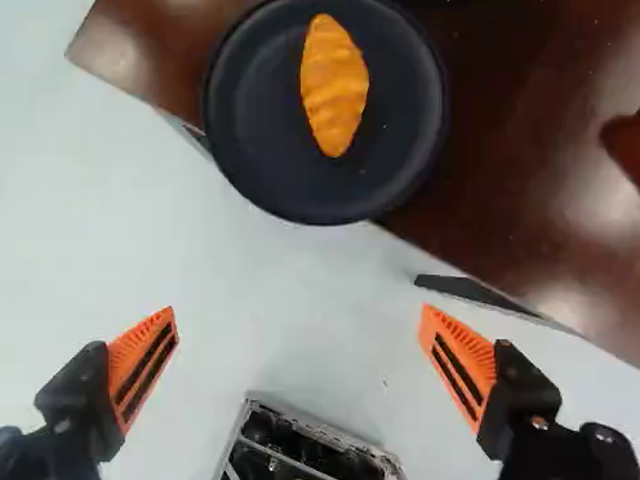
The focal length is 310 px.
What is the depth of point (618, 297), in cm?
33.3
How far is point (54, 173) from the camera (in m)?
1.10
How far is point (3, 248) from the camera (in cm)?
111.0
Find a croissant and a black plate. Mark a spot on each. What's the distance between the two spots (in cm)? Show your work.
Croissant: at (332, 70), depth ≈ 29.8 cm
Black plate: at (257, 129), depth ≈ 33.9 cm
Gap across the image ≈ 8.8 cm
Depth gap = 33.9 - 29.8 = 4.1 cm
Total distance = sqrt(gap across the image^2 + depth gap^2) = sqrt(8.8^2 + 4.1^2) = 9.7 cm
